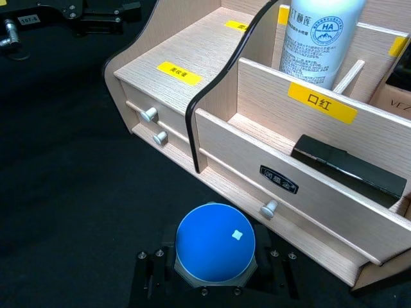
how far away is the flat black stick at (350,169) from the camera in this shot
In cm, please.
Approximately 18.2 cm
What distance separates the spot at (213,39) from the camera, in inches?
Approximately 10.8 in
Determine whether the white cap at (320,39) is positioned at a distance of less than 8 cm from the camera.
No
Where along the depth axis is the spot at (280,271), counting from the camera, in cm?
Approximately 12.8 cm
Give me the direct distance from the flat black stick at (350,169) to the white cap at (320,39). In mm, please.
Approximately 93 mm
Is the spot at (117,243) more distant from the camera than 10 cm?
Yes
